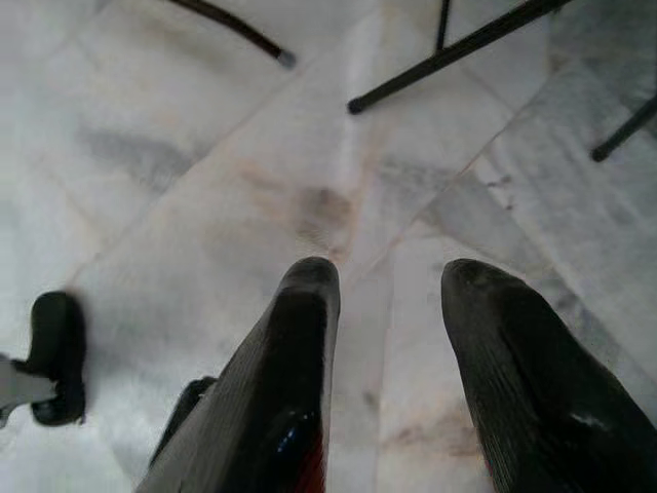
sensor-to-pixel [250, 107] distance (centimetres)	69
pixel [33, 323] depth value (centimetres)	59
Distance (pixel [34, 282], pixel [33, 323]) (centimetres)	8
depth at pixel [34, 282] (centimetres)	64
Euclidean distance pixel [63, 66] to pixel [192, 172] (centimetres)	28
